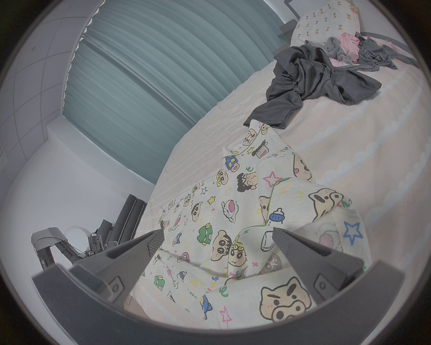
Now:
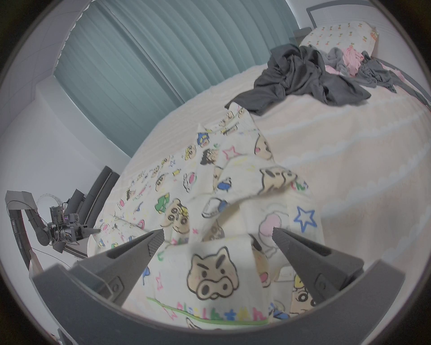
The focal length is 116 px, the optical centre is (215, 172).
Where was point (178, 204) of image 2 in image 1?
[225, 235]
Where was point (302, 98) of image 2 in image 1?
[319, 102]
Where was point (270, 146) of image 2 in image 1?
[306, 163]
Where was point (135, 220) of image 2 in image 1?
[177, 252]
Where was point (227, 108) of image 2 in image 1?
[246, 125]
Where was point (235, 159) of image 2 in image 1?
[278, 185]
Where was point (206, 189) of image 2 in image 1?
[254, 219]
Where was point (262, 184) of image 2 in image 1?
[315, 211]
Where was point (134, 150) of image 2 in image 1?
[157, 176]
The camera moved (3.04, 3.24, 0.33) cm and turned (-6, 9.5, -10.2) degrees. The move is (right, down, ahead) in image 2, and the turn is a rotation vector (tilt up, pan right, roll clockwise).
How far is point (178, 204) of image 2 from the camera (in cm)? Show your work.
Match in image 1: (225, 235)
Lens distortion: too large to triangulate
Estimated depth ≈ 18.8 cm
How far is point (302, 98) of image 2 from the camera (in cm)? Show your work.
Match in image 1: (319, 102)
Lens distortion: too large to triangulate
Estimated depth ≈ 19.5 cm
